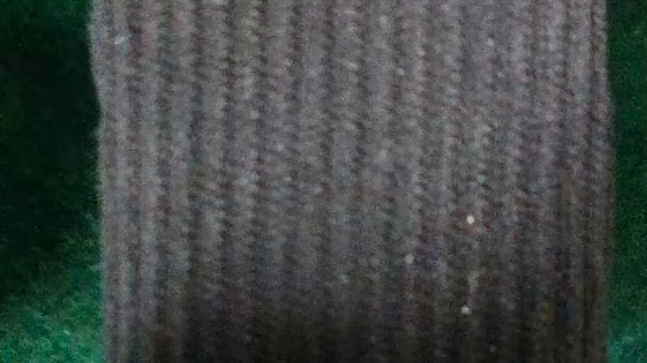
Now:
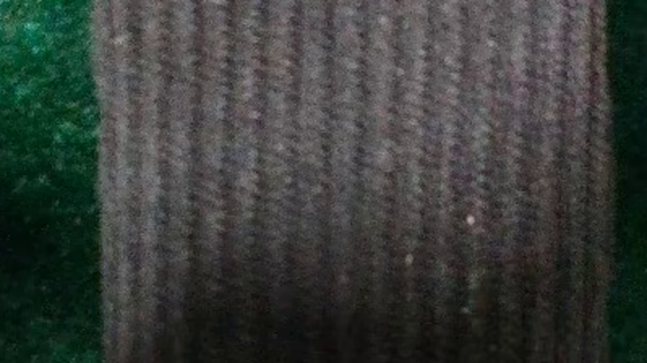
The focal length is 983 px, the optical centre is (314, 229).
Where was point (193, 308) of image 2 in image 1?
moved
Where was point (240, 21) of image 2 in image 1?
moved
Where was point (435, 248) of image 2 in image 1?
moved
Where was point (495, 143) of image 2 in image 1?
moved
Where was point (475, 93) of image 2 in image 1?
moved
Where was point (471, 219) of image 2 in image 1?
moved
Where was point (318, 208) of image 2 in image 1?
moved
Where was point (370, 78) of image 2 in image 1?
moved
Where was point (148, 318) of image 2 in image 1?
moved
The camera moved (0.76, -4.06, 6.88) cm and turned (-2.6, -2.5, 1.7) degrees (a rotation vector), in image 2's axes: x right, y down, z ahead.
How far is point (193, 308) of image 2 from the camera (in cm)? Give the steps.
Match in image 1: it moved, so can't triangulate
Depth by eye: about 10.1 cm
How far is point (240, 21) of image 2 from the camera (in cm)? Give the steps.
Match in image 1: it moved, so can't triangulate
Depth by eye: about 10.0 cm
